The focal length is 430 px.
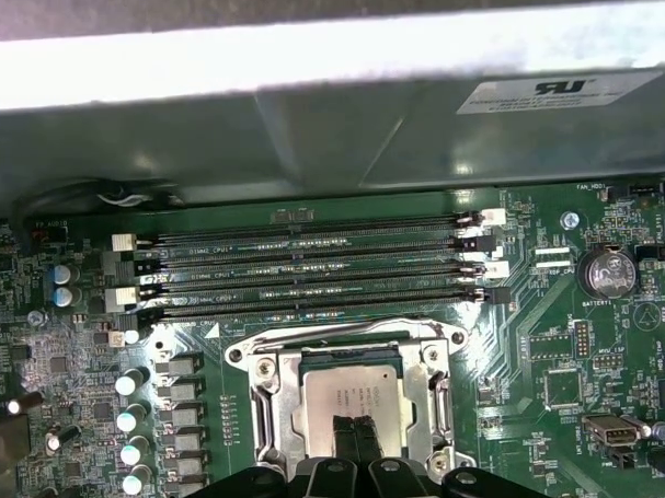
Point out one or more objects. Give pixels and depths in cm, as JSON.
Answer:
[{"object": "cpu cover", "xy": [428, 396], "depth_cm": 17.8}]

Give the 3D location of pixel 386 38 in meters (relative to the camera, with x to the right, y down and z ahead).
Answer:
(0.004, -0.017, 0.035)

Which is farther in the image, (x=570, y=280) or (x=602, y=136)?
(x=570, y=280)

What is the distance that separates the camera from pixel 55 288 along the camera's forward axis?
0.584ft

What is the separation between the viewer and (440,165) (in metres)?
0.14

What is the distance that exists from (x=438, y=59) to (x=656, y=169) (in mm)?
193

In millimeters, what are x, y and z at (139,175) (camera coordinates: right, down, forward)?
(-62, -23, 137)

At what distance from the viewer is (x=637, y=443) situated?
0.19m

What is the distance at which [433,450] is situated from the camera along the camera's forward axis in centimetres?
17.8

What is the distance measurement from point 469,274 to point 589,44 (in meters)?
0.15

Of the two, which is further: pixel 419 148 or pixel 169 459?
pixel 169 459

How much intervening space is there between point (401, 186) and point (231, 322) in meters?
0.09

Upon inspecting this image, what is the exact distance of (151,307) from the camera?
176 millimetres

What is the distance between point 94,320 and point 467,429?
165mm

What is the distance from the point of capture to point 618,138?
11.8 cm

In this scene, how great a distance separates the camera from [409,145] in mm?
111

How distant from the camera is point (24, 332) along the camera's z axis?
0.18 metres

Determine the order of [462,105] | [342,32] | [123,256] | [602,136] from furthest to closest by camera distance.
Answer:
[123,256] > [602,136] > [462,105] > [342,32]
